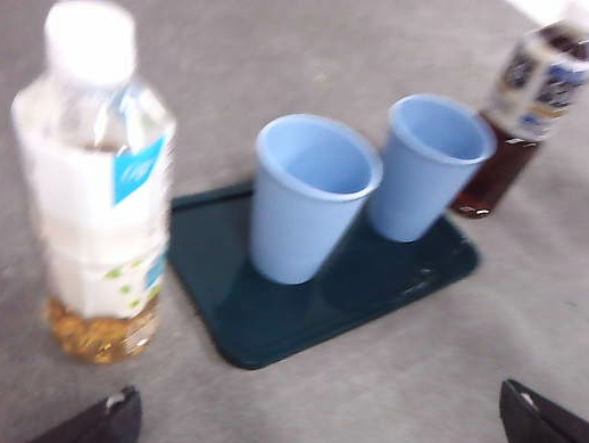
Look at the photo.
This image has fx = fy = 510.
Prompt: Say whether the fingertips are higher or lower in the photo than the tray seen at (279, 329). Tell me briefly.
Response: In the photo, the fingertips appear lower than the tray seen at (279, 329).

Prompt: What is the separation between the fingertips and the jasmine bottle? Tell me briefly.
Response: Estimated at 14.9 cm.

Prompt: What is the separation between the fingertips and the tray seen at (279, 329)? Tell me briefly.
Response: Estimated at 25.9 cm.

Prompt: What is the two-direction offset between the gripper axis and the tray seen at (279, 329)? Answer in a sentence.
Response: It's 3.3 cm left and 10.1 cm down.

